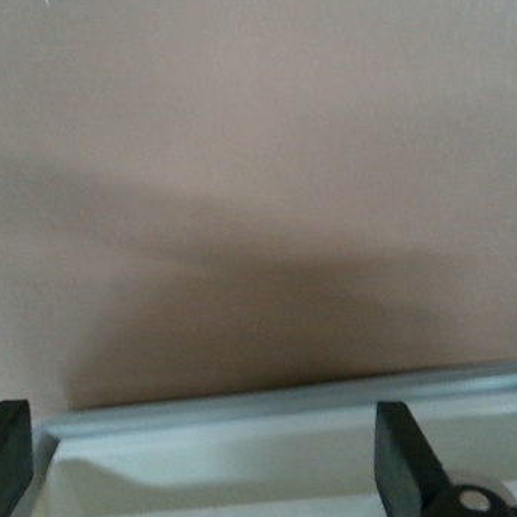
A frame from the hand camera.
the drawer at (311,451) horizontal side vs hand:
Right
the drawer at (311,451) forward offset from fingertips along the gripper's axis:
13.0 centimetres
